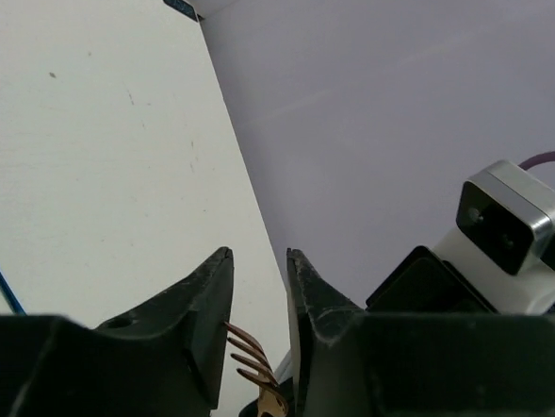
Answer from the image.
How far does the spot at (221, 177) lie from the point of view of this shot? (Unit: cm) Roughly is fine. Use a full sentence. The range from the camera to the spot at (221, 177) is 65 cm.
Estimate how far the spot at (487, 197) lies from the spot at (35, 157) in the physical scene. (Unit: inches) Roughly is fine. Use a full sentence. A string stretched from the spot at (35, 157) to the spot at (487, 197) would measure 15 in.
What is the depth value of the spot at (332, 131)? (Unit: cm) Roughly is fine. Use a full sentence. The spot at (332, 131) has a depth from the camera of 74 cm.
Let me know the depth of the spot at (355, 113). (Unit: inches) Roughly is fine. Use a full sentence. The distance between the lens and the spot at (355, 113) is 28 in.
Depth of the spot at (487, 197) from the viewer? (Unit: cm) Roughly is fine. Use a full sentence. The spot at (487, 197) lies at roughly 17 cm from the camera.
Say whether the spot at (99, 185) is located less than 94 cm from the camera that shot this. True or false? true
